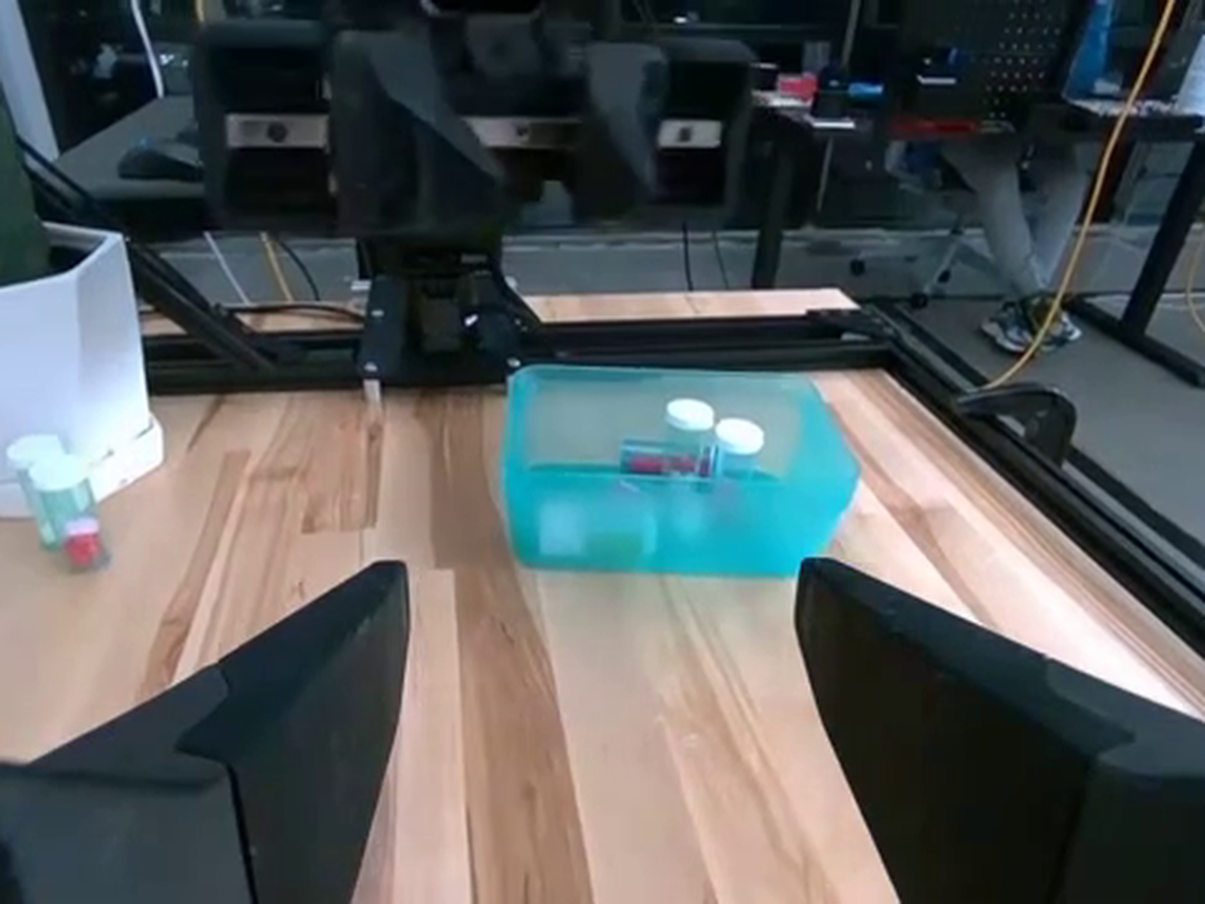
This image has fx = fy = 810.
1. Would you mind estimating how wide the teal bin @ (739, 518) is?
A. 122 mm
B. 176 mm
C. 252 mm
B. 176 mm
2. Give me the direct distance from the bottle @ (58, 478) to the cap @ (739, 435).
A. 176 mm
B. 348 mm
C. 247 mm
B. 348 mm
3. what is distance of the teal bin @ (739, 518) to the camera
A. 2059 mm
B. 1205 mm
C. 705 mm
D. 413 mm
D. 413 mm
4. How far is the bottle @ (58, 478) from where the picture was taken?
A. 2522 mm
B. 735 mm
C. 396 mm
D. 1361 mm
C. 396 mm
